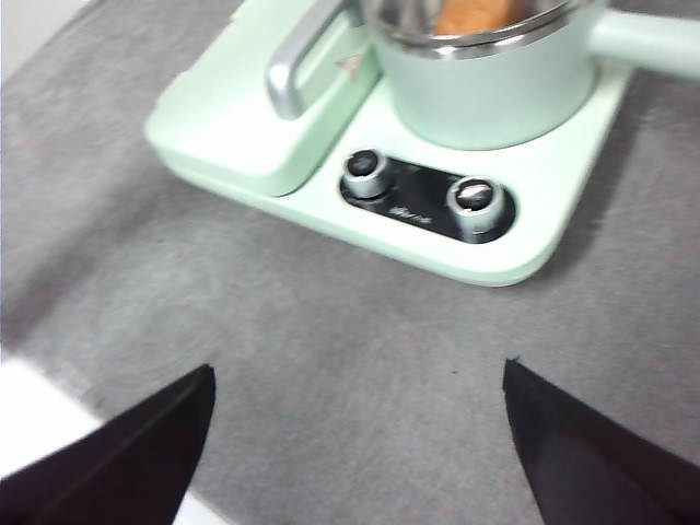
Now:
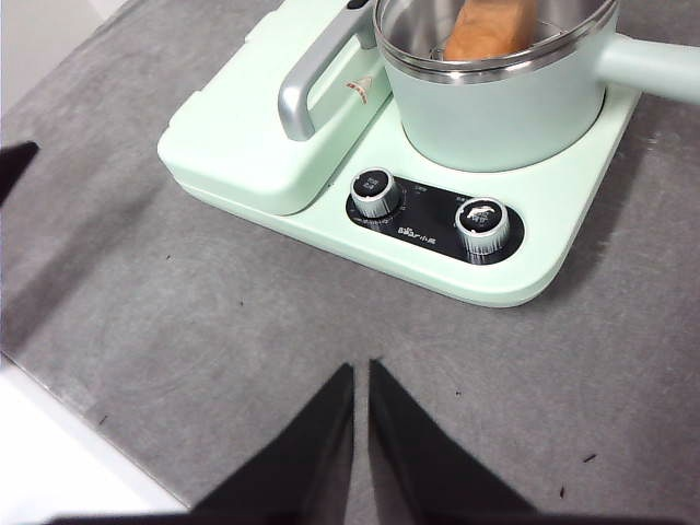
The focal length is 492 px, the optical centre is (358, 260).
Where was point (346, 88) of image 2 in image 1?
[335, 66]
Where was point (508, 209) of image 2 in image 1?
[501, 187]
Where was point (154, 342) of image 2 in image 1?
[148, 327]
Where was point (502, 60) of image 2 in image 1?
[495, 34]
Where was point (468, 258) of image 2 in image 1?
[463, 237]
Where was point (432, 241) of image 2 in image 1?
[426, 220]
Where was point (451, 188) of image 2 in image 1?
[442, 168]
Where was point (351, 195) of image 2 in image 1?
[343, 175]
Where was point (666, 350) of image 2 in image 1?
[660, 326]
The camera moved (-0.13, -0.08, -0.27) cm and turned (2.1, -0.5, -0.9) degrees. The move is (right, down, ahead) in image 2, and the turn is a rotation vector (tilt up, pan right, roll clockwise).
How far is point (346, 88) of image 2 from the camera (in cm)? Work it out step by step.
In image 1: (335, 66)
Lens distortion: small
With the camera's turn undone = (335, 66) rotated by (-2.1, 0.5, 0.9) degrees = (342, 86)
Disparity in x = 342 − 346 = -4 px, too small to triangulate
Depth ≈ 39.8 cm
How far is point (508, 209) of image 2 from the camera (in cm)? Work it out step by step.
In image 1: (501, 187)
Lens distortion: small
With the camera's turn undone = (501, 187) rotated by (-2.1, 0.5, 0.9) degrees = (506, 207)
Disparity in x = 506 − 508 = -2 px, too small to triangulate
Depth ≈ 33.2 cm
